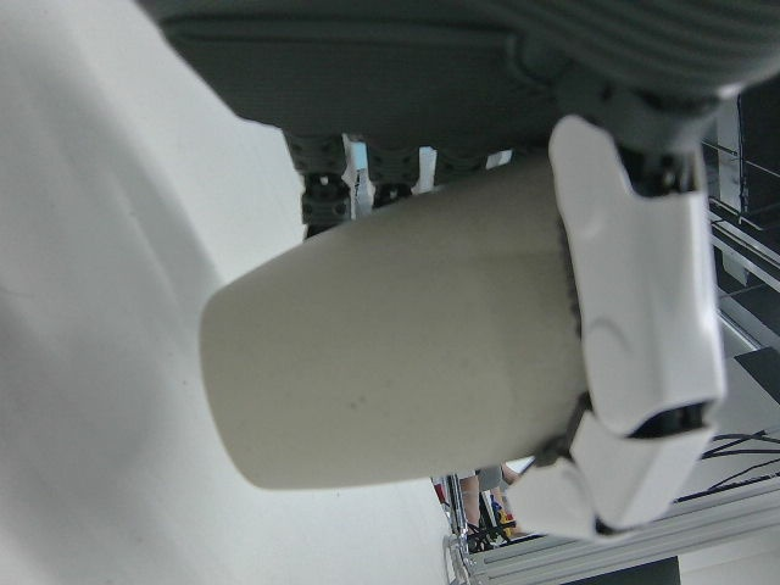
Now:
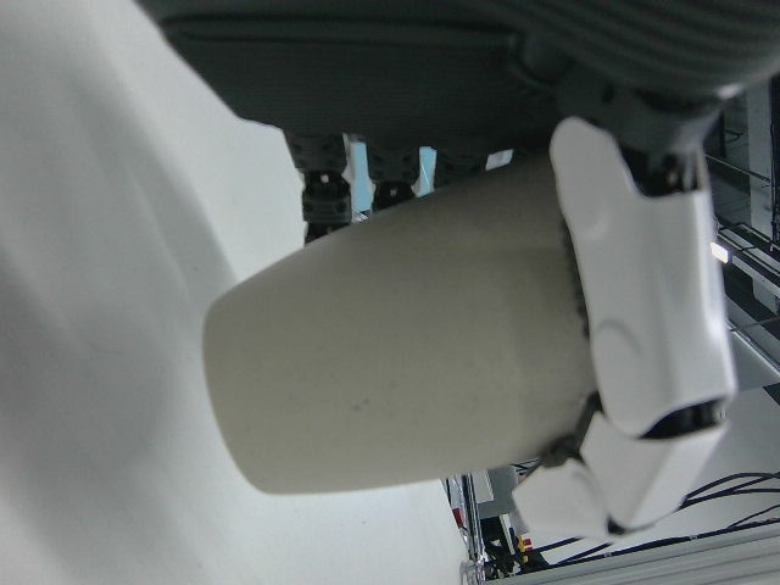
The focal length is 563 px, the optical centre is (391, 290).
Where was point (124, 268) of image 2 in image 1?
[40, 206]
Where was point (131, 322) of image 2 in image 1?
[48, 267]
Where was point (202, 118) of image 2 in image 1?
[141, 58]
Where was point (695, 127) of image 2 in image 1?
on the gripper
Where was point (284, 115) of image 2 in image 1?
on the gripper
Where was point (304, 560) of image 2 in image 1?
[271, 535]
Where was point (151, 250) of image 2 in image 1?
[76, 190]
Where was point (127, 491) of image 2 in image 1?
[44, 457]
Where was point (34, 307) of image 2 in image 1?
out of view
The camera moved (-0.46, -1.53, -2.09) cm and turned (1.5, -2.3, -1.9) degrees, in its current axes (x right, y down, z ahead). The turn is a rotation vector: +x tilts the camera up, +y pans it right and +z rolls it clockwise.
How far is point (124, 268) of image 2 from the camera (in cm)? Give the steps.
Match in image 1: (40, 206)
Lens distortion: small
Corrected for the turn = (40, 206) rotated by (-1.5, 2.3, 1.9) degrees = (74, 212)
Shift in y = 212 - 268 = -56 px
Pixels from centre = 212 - 290 = -78 px
Depth = (focal length * move down - pixels from centre * move ahead) / shift = (563 * (-1.53) - (-78) * (-2.09)) / (-56) = (-861.39 - 163.02) / (-56) = -1024.41 / (-56) = 18.3 cm
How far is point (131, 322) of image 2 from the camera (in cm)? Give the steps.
Match in image 1: (48, 267)
Lens distortion: small
Corrected for the turn = (48, 267) rotated by (-1.5, 2.3, 1.9) degrees = (79, 271)
Shift in x = 79 - 131 = -52 px
Pixels from centre = 79 - 391 = -312 px
Depth = (focal length * move right - pixels from centre * move ahead) / shift = (563 * (-0.46) - (-312) * (-2.09)) / (-52) = (-258.98 - 652.08) / (-52) = -911.06 / (-52) = 17.5 cm
